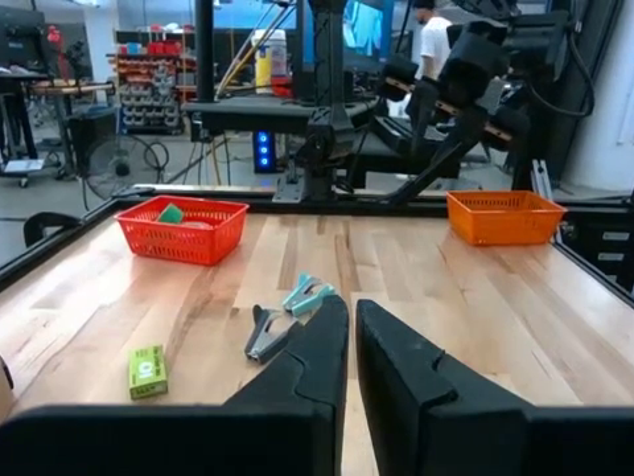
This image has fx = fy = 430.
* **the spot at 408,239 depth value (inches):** 25.3
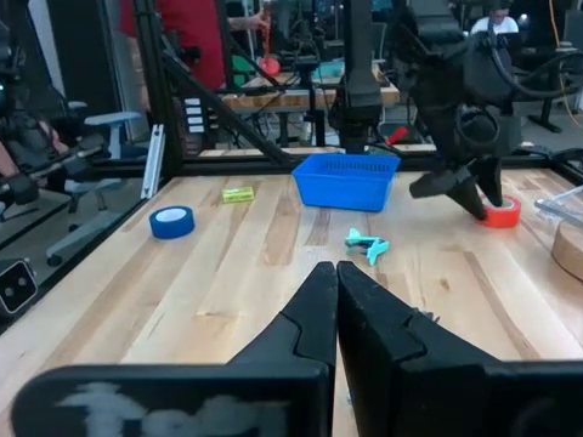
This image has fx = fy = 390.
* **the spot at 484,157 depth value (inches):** 18.9
